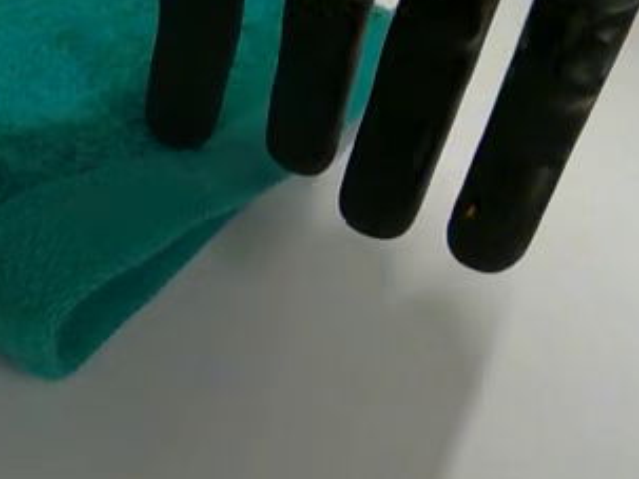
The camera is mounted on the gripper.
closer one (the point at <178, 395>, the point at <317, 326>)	the point at <178, 395>
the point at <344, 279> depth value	17.0 cm
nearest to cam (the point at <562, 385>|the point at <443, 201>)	the point at <562, 385>
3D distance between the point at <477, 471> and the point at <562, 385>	3.8 cm
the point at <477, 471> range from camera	14.8 cm
